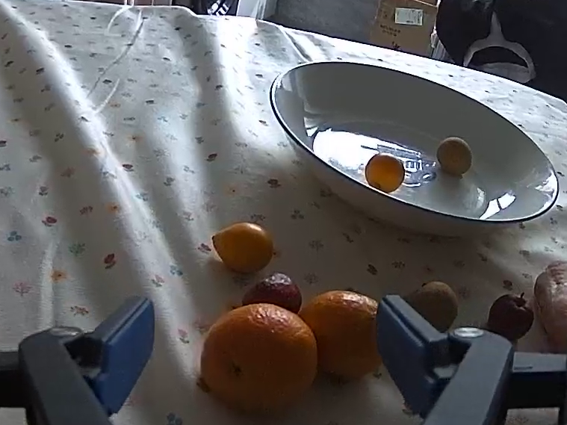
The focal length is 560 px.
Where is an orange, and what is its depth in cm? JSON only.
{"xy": [259, 352], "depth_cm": 19.1}
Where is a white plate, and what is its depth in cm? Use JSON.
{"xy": [342, 112], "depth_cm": 42.0}
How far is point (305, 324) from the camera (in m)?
0.206
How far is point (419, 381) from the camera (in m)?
0.100
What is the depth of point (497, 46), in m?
1.271
